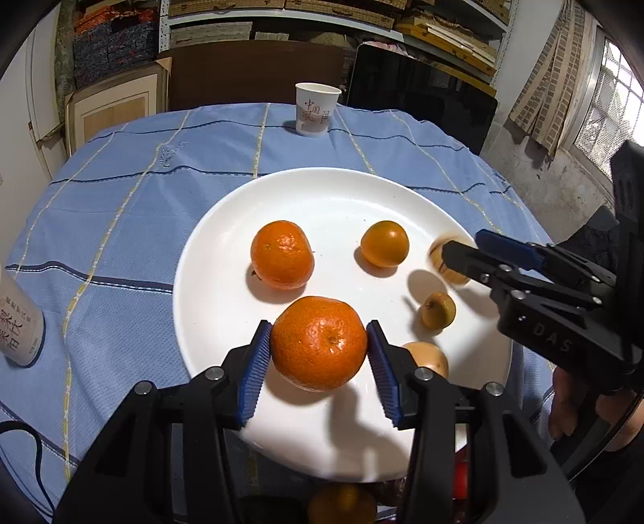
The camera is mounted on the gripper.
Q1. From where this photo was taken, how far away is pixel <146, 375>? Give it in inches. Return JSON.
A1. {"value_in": 4.8}

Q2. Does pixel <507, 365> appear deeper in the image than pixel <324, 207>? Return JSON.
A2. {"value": false}

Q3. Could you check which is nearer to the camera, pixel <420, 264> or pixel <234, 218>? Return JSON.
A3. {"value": "pixel <234, 218>"}

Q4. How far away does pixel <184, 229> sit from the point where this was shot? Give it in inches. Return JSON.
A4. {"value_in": 7.9}

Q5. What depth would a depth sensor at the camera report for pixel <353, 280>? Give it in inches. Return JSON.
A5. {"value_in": 7.5}

